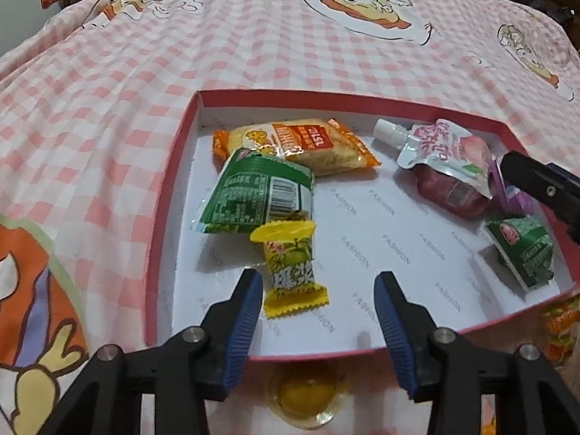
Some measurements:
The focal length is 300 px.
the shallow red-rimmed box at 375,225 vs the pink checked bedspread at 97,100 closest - The shallow red-rimmed box
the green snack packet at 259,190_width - 4.9 centimeters
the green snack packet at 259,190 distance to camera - 13.8 centimeters
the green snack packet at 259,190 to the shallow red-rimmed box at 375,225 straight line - 7.7 centimeters
